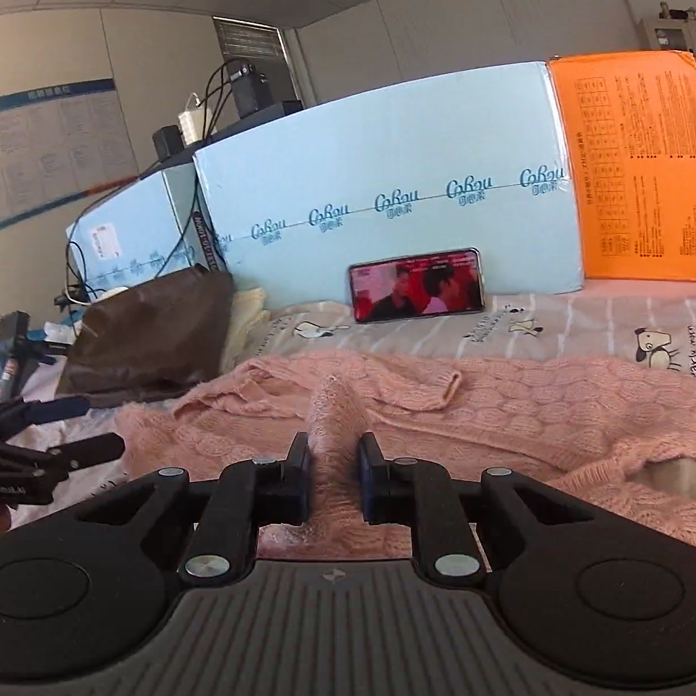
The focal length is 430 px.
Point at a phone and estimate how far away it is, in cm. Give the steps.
Pixel: (435, 284)
Opposite edges: (351, 295), (481, 279)
Size in pixels = sqrt((481 - 351)**2 + (295 - 279)**2) = 131 px
Physical size ~ 16.0 cm
Distance from the camera = focal length * physical size / size in pixels = 430 * 16.0 / 131 = 52.5 cm
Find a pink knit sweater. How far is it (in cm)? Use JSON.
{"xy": [577, 425], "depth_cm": 22.1}
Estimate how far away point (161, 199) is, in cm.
60.3
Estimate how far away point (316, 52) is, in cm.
370.7
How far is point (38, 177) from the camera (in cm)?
183.9
